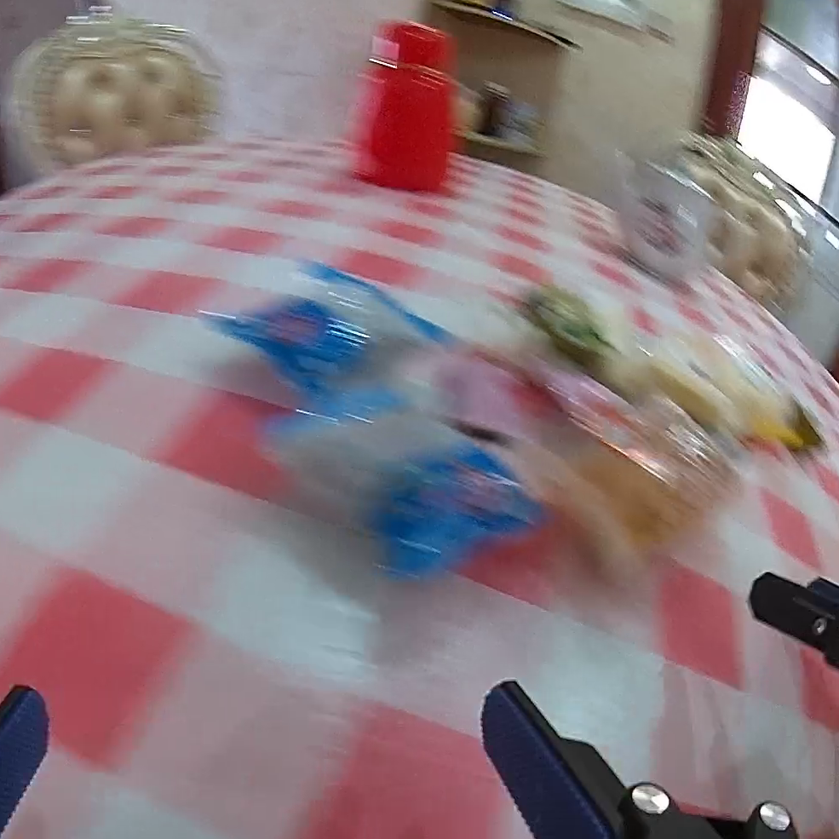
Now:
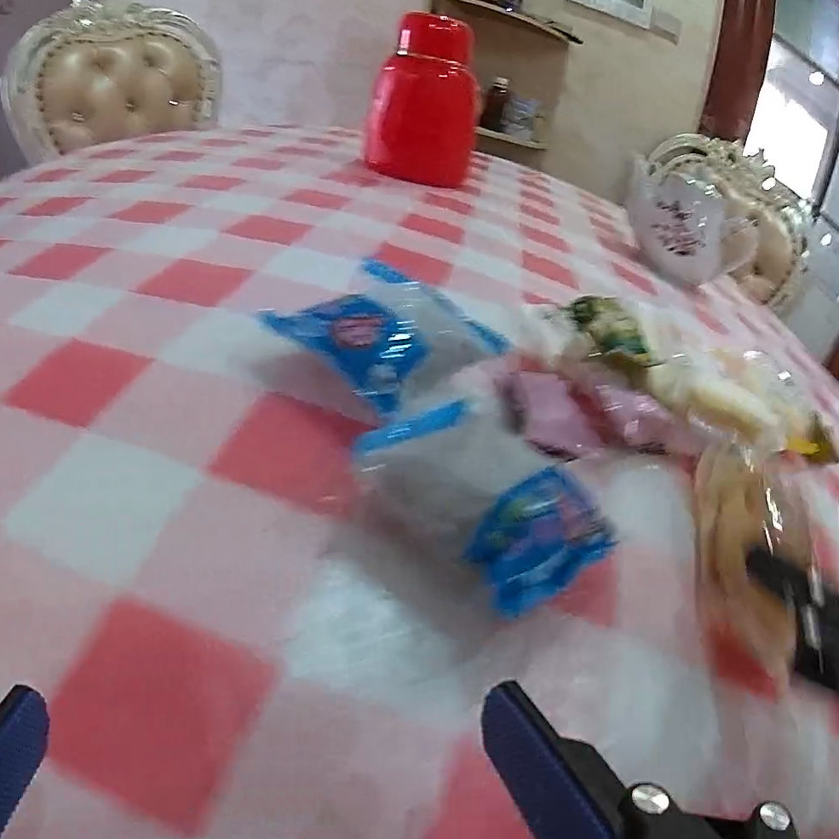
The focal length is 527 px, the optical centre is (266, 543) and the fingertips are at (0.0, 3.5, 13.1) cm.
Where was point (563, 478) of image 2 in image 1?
[483, 454]
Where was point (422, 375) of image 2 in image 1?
[362, 369]
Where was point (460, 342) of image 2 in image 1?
[401, 338]
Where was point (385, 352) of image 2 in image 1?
[325, 348]
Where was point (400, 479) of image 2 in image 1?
[326, 463]
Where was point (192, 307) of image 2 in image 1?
[162, 314]
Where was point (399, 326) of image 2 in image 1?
[341, 325]
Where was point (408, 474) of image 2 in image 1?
[333, 458]
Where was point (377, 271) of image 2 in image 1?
[328, 274]
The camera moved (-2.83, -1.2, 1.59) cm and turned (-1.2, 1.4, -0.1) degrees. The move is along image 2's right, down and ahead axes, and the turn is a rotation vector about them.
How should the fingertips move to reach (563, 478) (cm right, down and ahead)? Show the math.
Same point in image 1: (483, 454)
Lens distortion: too large to triangulate
Depth ≈ 16.1 cm
Right of the camera ≈ 10.3 cm
Down from the camera ≈ -2.3 cm
Offset = (right, down, depth) - fingertips = (10.3, -2.3, 16.1) - (0.0, 3.5, 13.1) = (10.3, -5.8, 3.0) cm
Between the fingers? no
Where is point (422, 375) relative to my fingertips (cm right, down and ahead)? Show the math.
Same point in image 1: (362, 369)
Lens distortion: too large to triangulate
Depth ≈ 20.9 cm
Right of the camera ≈ 6.7 cm
Down from the camera ≈ -7.2 cm
Offset = (right, down, depth) - fingertips = (6.7, -7.2, 20.9) - (0.0, 3.5, 13.1) = (6.7, -10.7, 7.8) cm
Between the fingers? no
